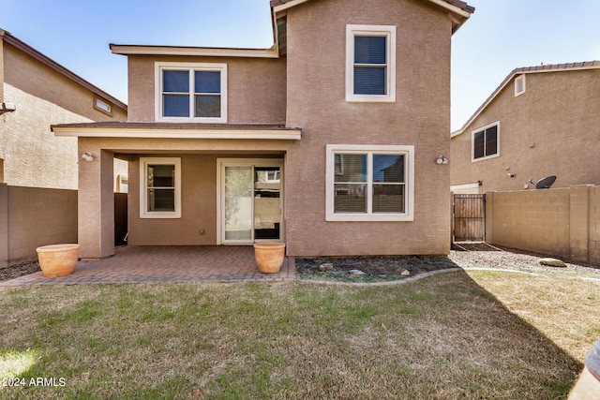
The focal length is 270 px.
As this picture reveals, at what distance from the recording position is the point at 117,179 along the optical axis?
46.1 ft

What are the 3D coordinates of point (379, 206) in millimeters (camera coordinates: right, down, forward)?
(2305, 191, 7941)

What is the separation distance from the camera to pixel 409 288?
5.36 metres

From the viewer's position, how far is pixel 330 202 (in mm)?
7688

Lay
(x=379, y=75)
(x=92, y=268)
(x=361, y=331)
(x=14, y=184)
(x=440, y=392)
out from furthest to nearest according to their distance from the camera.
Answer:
(x=14, y=184)
(x=379, y=75)
(x=92, y=268)
(x=361, y=331)
(x=440, y=392)

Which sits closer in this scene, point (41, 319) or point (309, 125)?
point (41, 319)

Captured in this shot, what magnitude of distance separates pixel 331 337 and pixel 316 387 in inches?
37.4

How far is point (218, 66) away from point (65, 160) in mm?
8638

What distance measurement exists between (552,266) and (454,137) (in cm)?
1391

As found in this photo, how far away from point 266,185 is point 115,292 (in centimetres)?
571

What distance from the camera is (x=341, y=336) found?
11.8 feet

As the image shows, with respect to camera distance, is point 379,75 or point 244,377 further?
point 379,75

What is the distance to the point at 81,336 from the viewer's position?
11.7ft

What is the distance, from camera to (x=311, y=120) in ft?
25.1

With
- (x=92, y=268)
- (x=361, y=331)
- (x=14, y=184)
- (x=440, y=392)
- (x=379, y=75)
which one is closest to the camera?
(x=440, y=392)

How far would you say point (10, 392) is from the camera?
2.57 metres

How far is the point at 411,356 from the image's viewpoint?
10.5ft

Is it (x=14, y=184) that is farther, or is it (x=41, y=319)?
(x=14, y=184)

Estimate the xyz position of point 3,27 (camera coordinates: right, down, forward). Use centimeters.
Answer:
(-997, -580, 917)

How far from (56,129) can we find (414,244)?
1002cm

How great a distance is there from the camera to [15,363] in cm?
299

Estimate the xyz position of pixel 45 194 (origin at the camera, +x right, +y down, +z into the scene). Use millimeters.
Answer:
(-7168, -158, 7688)

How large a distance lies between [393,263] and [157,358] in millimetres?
5812
